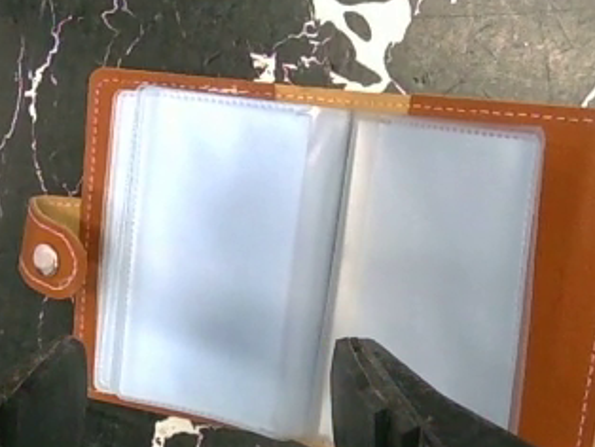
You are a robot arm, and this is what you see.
Hey, which is nearer the camera, the spot at <232, 264> or the spot at <592, 161>?
The spot at <592, 161>.
Along the viewing direction, how far away is the spot at <74, 268> (millimeters)?
Roughly 203 mm.
So how far away from us is the spot at <493, 275> in this picture (millimeters)?
Roughly 179 mm.
Estimate the real-world distance between the spot at <122, 197> and the spot at <493, 275>. Measure in millimeters.
Roughly 108 mm.
